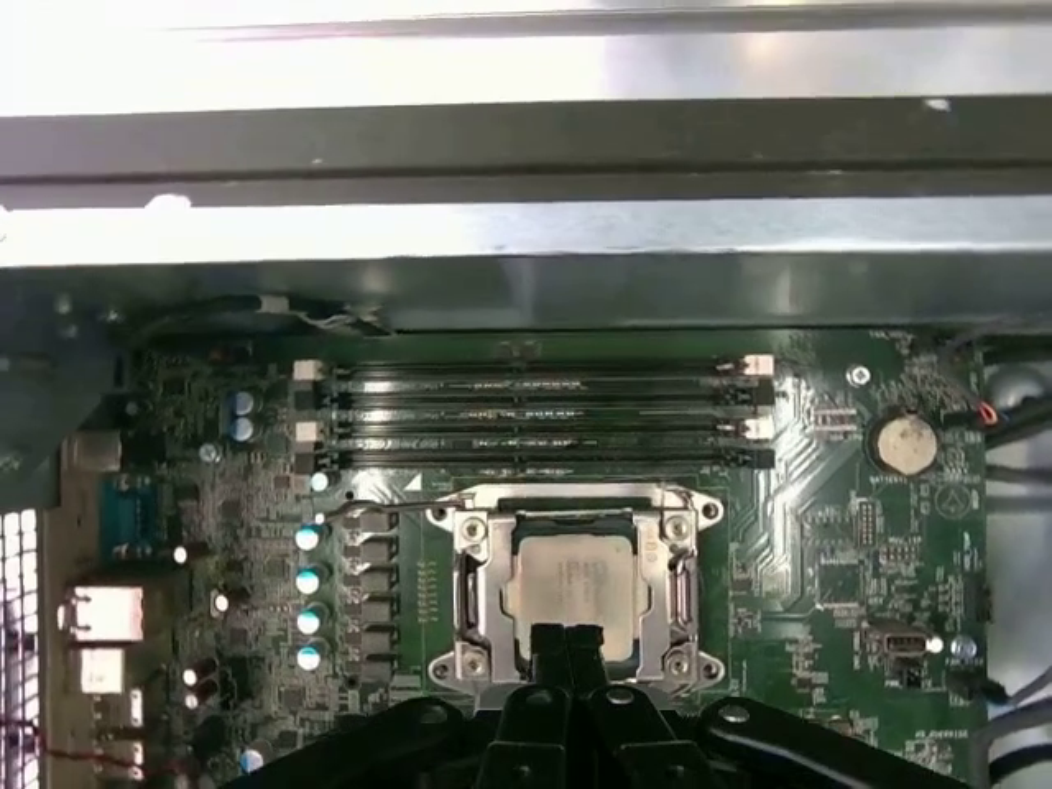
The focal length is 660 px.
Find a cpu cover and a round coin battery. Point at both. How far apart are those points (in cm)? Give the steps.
Cpu cover: pixel (479, 577), depth ≈ 22.2 cm
Round coin battery: pixel (903, 439), depth ≈ 21.9 cm
Difference across the image ≈ 15.1 cm
Depth difference = 22.2 - 21.9 = 0.3 cm
Straight-line distance = √(difference across the image² + depth difference²) = √(15.1² + 0.3²) = 15.1 cm
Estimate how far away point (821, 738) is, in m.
0.099
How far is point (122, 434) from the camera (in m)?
0.209
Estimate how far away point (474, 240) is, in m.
0.080
